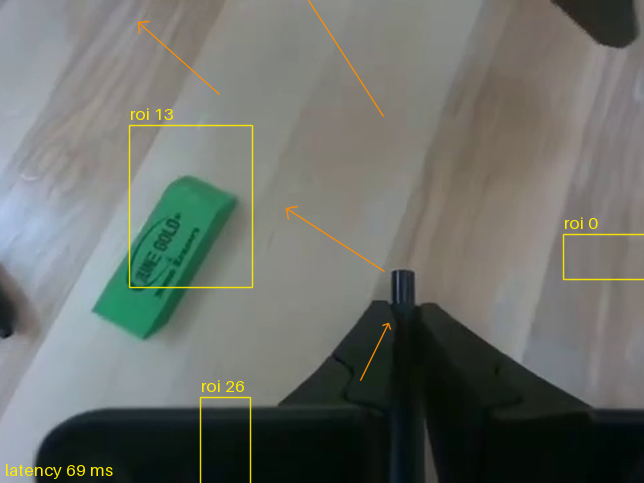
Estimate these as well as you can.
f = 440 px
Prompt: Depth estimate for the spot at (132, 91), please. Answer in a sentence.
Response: The spot at (132, 91) has a depth from the camera of 16 cm.

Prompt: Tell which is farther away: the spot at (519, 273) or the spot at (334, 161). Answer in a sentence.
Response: Seen from the camera, of the spot at (519, 273) and the spot at (334, 161) the further one is the spot at (334, 161).

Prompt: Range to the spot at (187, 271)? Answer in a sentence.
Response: From the lens, the spot at (187, 271) is about 13 cm away.

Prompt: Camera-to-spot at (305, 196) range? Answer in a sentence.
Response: Along the camera's viewing axis, the spot at (305, 196) is 14 cm out.

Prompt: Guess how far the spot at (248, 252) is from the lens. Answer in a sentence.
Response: The spot at (248, 252) is at a depth of 13 cm.

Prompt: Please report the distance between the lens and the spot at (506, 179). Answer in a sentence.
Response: From the viewpoint of this photo, the spot at (506, 179) is 13 cm away.

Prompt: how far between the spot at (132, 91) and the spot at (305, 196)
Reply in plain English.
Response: Straight-line distance, the spot at (132, 91) to the spot at (305, 196): 8 cm.

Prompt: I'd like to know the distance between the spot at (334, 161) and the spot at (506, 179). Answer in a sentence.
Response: The 3D distance between the spot at (334, 161) and the spot at (506, 179) comes to 5 cm.

